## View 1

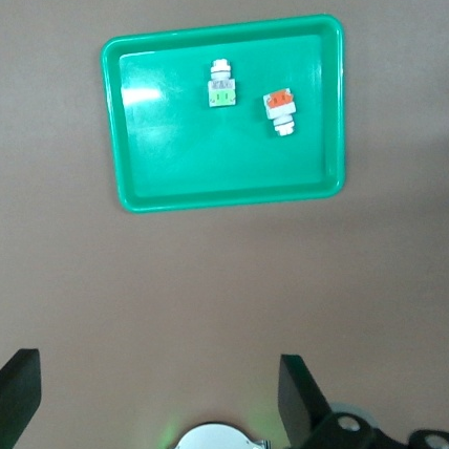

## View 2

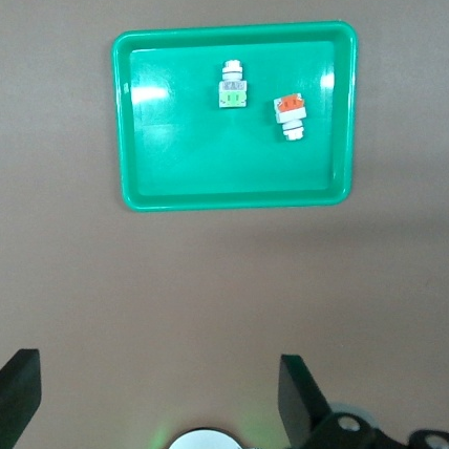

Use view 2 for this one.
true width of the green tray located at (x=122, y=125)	0.337 metres
